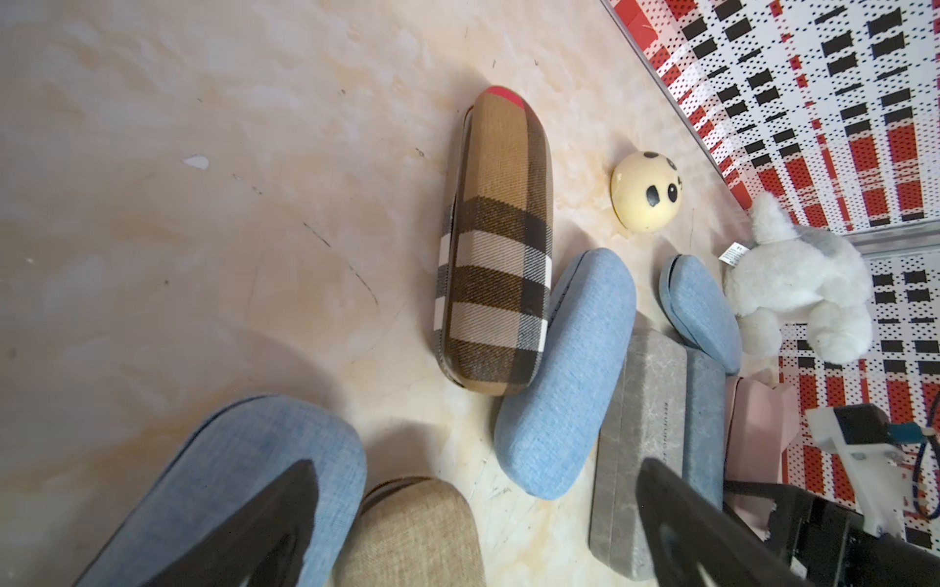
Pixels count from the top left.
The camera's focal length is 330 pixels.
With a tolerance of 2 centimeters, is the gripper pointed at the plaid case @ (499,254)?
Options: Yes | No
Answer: No
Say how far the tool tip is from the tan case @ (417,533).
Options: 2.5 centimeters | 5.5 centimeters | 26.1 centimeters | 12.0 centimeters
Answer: 5.5 centimeters
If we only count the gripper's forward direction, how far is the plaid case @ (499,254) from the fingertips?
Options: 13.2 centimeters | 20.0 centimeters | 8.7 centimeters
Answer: 8.7 centimeters
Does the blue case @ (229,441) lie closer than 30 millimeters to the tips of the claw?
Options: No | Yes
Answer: No
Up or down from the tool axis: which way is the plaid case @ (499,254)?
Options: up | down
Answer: up
